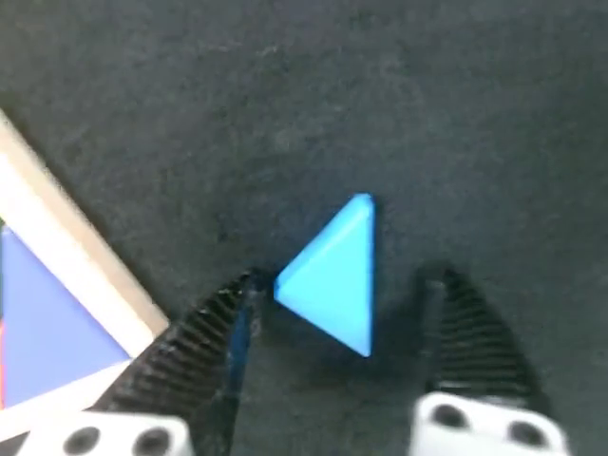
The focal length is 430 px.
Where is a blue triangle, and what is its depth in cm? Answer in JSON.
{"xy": [326, 285], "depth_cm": 11.1}
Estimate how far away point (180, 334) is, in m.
0.099
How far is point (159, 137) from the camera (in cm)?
10.1
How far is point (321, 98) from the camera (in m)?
0.097
